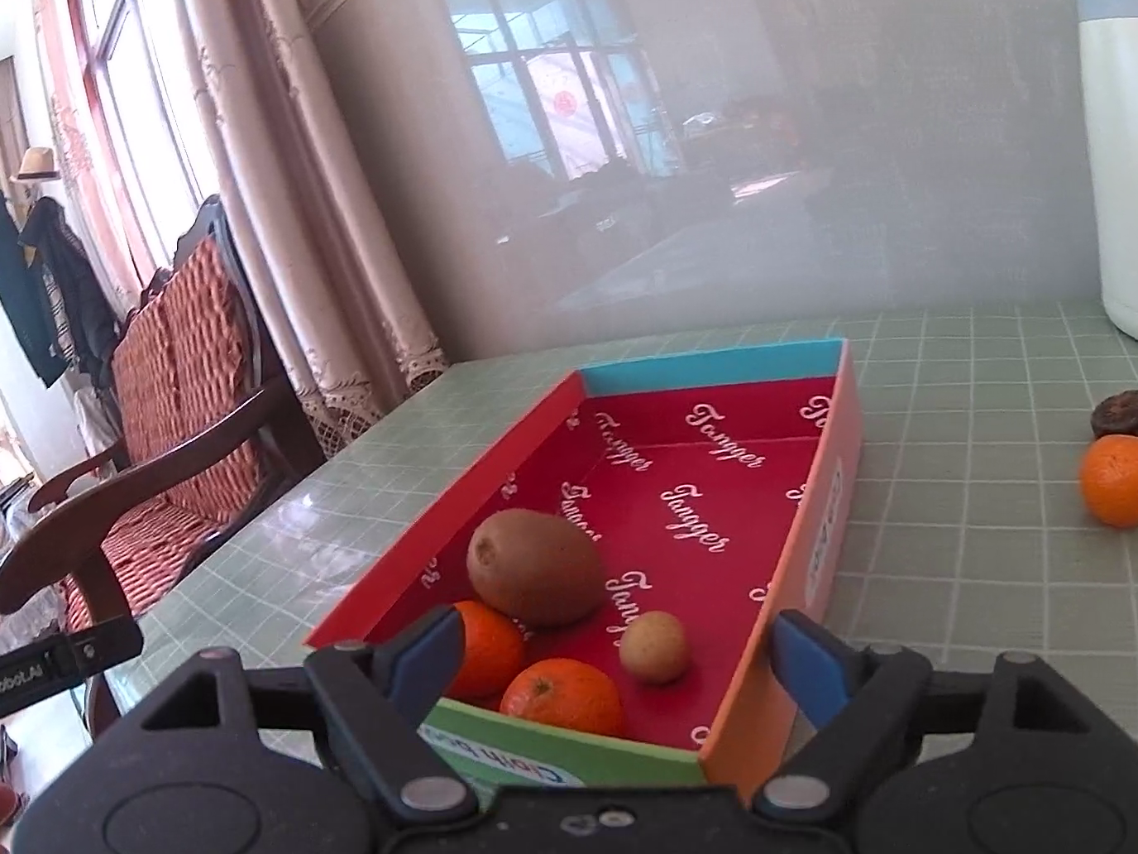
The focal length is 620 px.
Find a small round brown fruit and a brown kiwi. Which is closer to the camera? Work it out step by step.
Small round brown fruit: at (652, 650), depth: about 20.2 cm
Brown kiwi: at (533, 564), depth: about 22.8 cm
Depths: 20.2 < 22.8
Closer to the camera: small round brown fruit
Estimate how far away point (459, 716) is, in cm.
14.1
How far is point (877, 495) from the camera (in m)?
0.27
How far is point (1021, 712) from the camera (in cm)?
7.3
